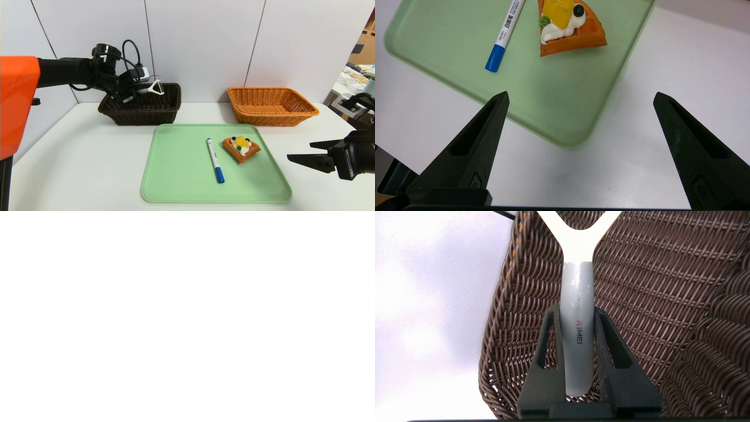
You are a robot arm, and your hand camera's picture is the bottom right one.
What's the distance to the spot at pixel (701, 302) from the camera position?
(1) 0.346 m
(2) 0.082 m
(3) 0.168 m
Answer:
3
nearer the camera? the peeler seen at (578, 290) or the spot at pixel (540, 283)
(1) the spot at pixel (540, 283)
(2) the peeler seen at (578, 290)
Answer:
2
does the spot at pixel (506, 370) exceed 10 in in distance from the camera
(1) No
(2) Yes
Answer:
1
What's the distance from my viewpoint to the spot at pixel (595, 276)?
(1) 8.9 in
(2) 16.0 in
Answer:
1
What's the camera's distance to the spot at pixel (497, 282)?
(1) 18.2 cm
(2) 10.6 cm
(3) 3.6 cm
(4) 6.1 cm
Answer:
1
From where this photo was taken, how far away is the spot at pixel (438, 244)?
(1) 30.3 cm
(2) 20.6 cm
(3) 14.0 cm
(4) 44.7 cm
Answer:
3
